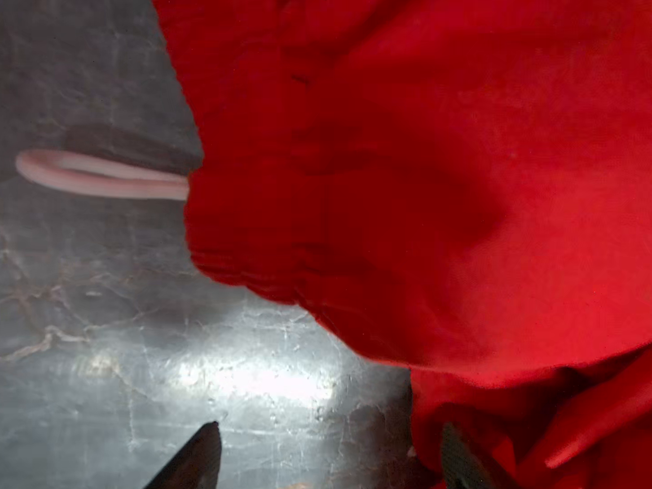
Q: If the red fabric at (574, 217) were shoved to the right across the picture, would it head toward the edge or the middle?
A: the edge
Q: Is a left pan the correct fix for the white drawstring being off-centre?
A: yes
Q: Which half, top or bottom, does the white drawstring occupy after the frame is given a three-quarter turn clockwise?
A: bottom
